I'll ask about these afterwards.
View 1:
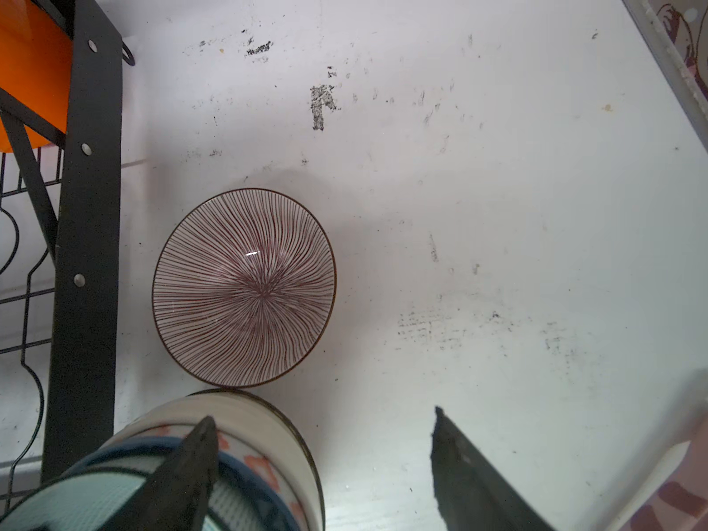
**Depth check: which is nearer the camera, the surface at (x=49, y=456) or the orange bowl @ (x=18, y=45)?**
The surface at (x=49, y=456).

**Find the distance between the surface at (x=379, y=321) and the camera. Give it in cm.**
22.6 cm.

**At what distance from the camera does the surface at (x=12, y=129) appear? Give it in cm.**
15.9 cm.

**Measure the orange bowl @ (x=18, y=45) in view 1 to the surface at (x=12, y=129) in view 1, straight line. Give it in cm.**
9.3 cm.

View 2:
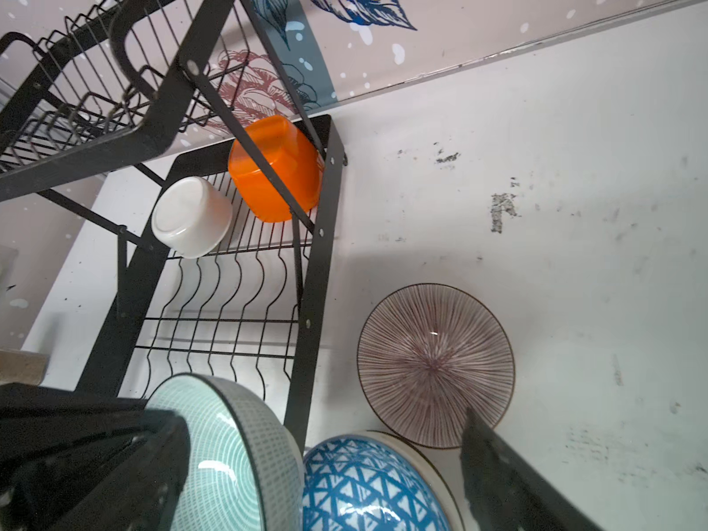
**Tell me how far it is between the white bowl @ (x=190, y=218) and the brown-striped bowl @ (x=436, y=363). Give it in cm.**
33.7 cm.

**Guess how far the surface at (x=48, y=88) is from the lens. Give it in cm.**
29.7 cm.

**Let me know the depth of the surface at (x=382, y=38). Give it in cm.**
44.0 cm.

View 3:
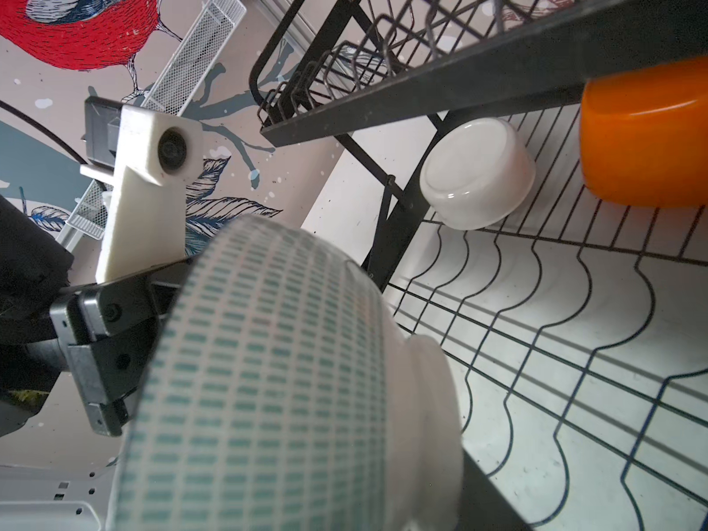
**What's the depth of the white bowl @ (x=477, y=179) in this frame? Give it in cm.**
29.7 cm.

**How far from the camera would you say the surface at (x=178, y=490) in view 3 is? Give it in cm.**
4.2 cm.

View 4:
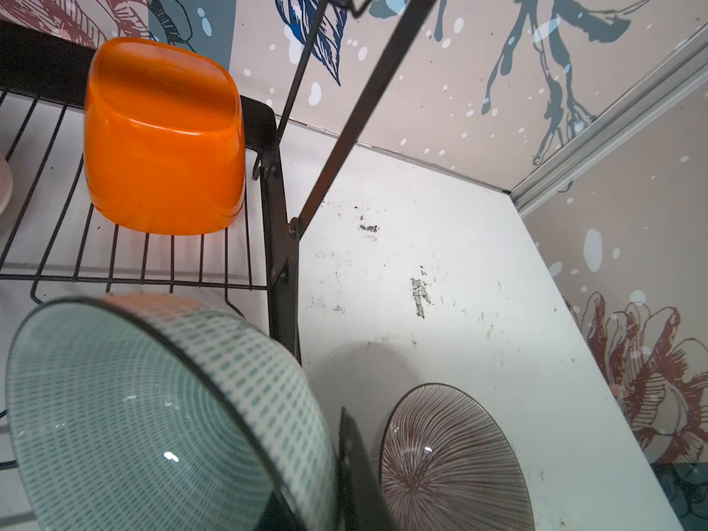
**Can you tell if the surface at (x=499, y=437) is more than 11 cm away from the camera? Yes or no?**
Yes.

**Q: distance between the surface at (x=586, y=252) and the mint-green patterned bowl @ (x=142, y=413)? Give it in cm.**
63.9 cm.

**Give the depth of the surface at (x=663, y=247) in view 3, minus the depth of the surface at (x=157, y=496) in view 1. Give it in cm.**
17.1 cm.

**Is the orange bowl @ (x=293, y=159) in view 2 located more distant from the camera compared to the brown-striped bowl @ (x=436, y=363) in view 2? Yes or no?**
Yes.

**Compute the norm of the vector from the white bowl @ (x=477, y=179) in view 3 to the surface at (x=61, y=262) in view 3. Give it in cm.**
33.4 cm.

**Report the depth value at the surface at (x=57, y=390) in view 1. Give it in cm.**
15.4 cm.

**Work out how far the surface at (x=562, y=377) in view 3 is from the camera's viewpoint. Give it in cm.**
23.5 cm.

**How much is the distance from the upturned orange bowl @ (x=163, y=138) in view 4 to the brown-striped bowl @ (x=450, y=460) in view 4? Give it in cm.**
28.3 cm.

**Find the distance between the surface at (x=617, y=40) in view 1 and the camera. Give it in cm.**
28.0 cm.

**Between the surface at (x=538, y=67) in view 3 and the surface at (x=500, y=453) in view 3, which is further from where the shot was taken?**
The surface at (x=500, y=453) in view 3.

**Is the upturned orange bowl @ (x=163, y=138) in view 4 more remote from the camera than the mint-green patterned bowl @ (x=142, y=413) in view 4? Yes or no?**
Yes.

